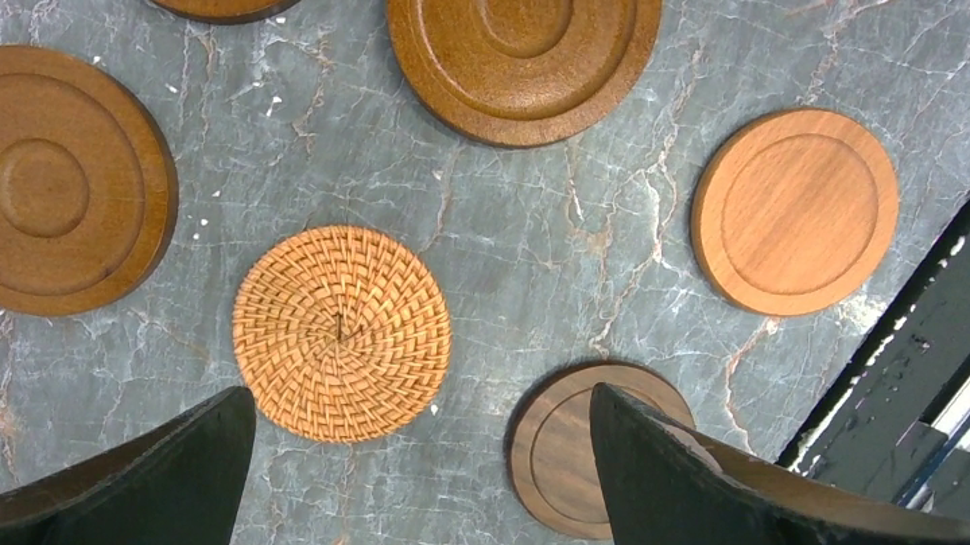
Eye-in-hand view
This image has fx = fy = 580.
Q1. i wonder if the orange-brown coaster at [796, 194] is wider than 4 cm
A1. Yep.

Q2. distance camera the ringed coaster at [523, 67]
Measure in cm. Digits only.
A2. 23.5

